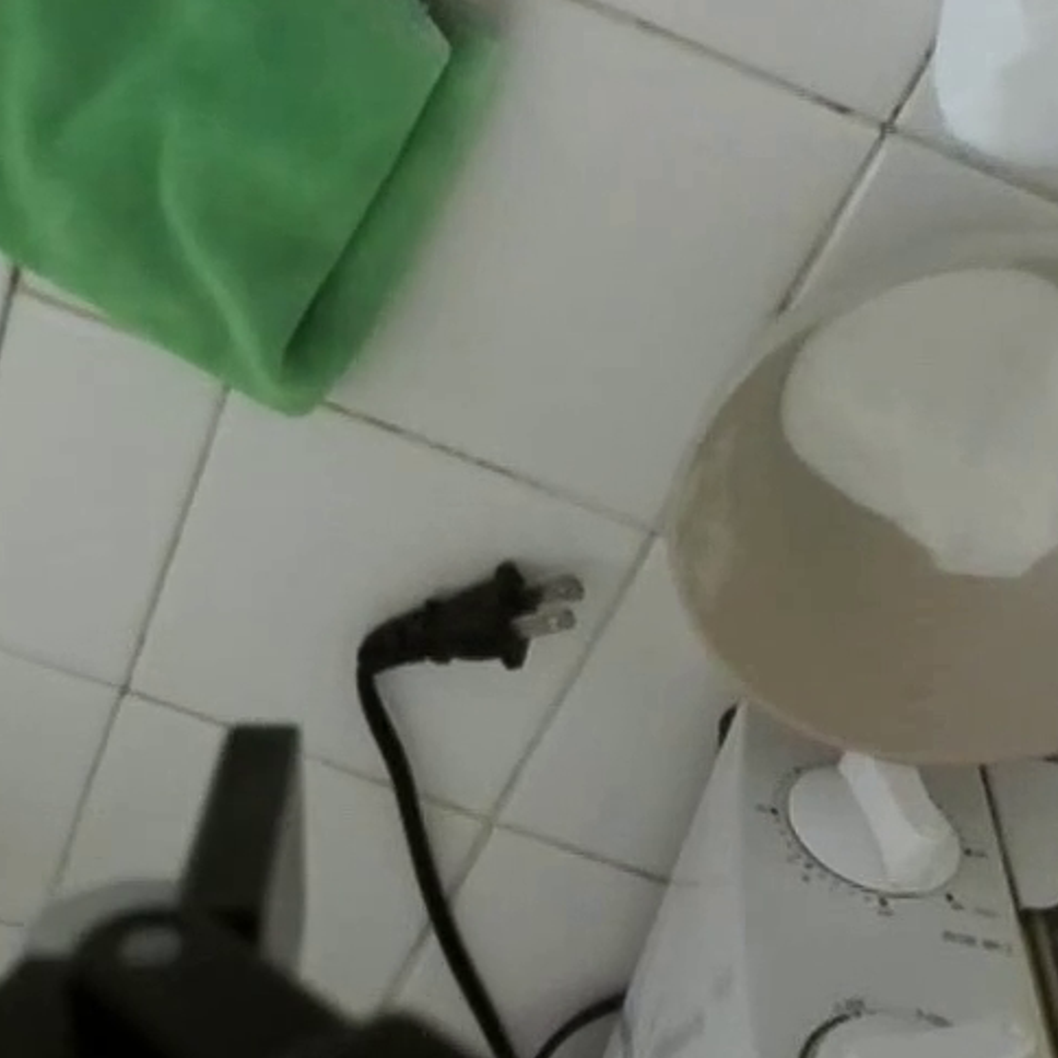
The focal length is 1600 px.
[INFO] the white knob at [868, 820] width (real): 3 centimeters
